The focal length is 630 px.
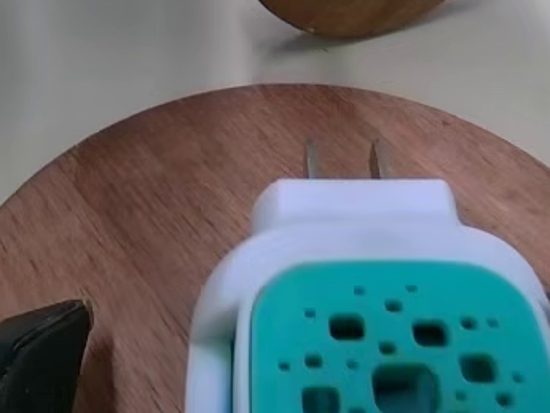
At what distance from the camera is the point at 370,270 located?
0.08 m

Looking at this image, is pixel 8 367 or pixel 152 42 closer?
pixel 8 367

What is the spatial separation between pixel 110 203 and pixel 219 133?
28mm

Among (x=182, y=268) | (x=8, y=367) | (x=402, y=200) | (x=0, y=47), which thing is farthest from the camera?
(x=0, y=47)

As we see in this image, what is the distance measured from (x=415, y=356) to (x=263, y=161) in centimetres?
6.8

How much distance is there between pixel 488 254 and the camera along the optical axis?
3.25 inches

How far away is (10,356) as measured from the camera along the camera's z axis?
71mm

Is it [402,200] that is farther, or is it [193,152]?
[193,152]

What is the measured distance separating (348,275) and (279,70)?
0.10 m

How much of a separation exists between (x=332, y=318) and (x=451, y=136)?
77 mm

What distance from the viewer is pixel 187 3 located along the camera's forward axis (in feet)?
0.59

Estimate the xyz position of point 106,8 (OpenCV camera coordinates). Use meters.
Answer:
(-0.047, -0.054, 0.176)

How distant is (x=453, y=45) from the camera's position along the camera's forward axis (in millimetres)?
175

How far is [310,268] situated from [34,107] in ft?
0.34

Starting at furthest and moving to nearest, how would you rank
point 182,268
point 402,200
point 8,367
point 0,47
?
point 0,47 > point 182,268 > point 402,200 > point 8,367

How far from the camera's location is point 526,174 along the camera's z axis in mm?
136

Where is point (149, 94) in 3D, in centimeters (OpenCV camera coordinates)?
(-3.1, -2.7, 15.7)

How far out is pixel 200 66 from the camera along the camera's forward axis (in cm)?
16.4

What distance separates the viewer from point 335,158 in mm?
134

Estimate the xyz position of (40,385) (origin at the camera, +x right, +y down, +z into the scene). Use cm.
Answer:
(-2.9, 2.2, 7.6)

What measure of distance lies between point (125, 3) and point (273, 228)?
115 mm

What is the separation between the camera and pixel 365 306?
0.250ft
